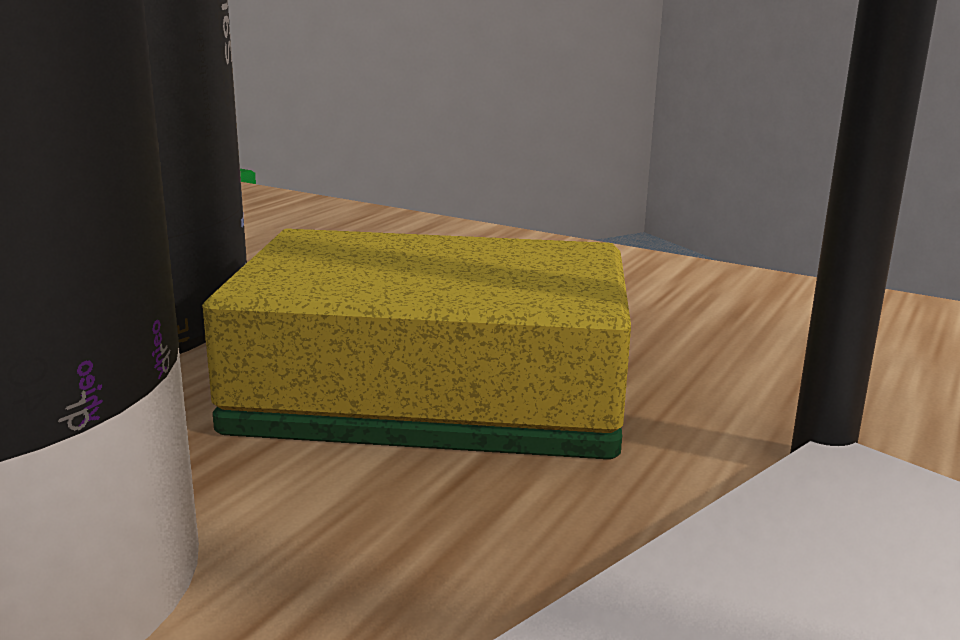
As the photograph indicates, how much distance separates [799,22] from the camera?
2910 mm

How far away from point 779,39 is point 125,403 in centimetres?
314.5

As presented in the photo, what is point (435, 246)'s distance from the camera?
0.805 feet

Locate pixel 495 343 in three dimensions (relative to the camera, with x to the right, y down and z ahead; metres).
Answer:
(0.003, 0.005, 0.202)

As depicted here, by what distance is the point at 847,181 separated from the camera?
18.3 cm

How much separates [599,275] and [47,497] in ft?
0.439

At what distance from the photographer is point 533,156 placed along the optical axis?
334.7 cm

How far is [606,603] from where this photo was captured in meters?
0.150

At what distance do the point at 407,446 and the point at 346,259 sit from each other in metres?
0.051

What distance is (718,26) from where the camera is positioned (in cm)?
320.2

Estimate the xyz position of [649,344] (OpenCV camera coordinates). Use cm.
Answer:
(4.9, 0.7, 27.3)

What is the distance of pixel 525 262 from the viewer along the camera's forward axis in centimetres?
23.4

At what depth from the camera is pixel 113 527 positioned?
142mm

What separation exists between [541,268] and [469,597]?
0.298 ft

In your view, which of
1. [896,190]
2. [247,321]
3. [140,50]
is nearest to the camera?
[140,50]

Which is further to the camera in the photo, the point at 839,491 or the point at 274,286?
the point at 274,286

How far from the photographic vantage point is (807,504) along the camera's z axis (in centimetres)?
17.9

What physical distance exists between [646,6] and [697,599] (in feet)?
11.420

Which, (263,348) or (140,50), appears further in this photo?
(263,348)

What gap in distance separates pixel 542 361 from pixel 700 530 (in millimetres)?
50

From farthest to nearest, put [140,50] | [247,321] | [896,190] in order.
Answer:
1. [247,321]
2. [896,190]
3. [140,50]

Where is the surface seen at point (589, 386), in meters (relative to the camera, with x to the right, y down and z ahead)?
(0.023, 0.014, 0.203)

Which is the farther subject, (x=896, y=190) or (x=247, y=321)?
(x=247, y=321)
